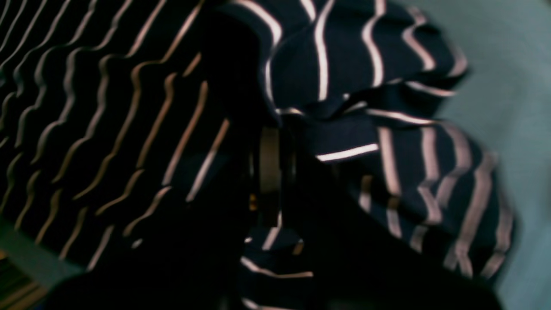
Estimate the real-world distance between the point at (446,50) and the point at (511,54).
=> ~6.1 cm
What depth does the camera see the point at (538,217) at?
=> ~20.1 cm
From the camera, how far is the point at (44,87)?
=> ~19.8 cm
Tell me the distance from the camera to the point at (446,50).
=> ~19.4 cm
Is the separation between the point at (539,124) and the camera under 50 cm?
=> yes
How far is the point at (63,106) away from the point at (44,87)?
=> ~2.3 cm
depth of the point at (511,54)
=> ~19.9 cm
